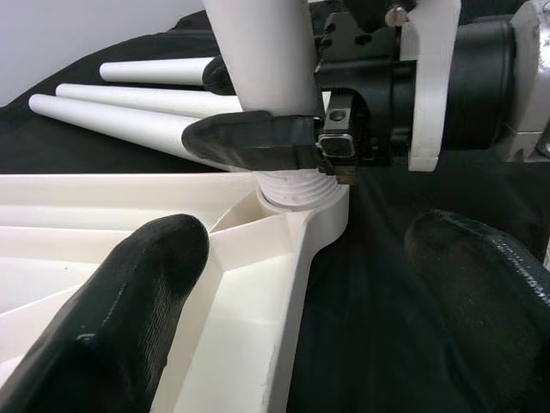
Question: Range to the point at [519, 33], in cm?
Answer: 12.0 centimeters, roughly.

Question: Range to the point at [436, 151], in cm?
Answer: 13.5 centimeters, roughly.

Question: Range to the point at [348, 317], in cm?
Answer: 21.0 centimeters, roughly.

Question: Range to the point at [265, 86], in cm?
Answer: 15.0 centimeters, roughly.

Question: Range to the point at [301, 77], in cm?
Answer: 14.9 centimeters, roughly.

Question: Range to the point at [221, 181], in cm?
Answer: 23.3 centimeters, roughly.

